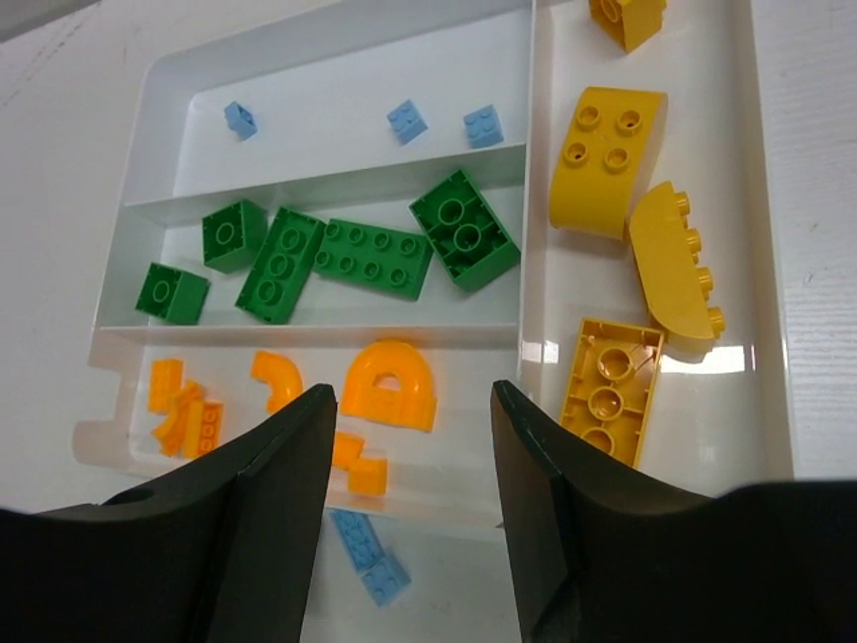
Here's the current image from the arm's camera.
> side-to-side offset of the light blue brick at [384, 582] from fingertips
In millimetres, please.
Measured left/right from the fingertips, the light blue brick at [384, 582] sits 16 mm left.
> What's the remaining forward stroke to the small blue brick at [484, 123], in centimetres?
The forward offset of the small blue brick at [484, 123] from the gripper's fingertips along the gripper's pointing direction is 16.3 cm.
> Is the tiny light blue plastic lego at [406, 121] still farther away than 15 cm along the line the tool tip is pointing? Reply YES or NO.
YES.
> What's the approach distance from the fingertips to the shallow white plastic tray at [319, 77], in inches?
The approach-axis offset between the TCP and the shallow white plastic tray at [319, 77] is 9.9 in.
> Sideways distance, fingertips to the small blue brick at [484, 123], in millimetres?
Measured sideways from the fingers, the position of the small blue brick at [484, 123] is 32 mm right.
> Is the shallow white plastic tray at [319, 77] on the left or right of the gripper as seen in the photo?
With respect to the fingers, the shallow white plastic tray at [319, 77] is located on the left.
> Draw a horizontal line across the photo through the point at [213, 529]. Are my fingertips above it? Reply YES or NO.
YES.
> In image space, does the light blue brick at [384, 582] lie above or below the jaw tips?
In the frame, the light blue brick at [384, 582] is below the jaw tips.
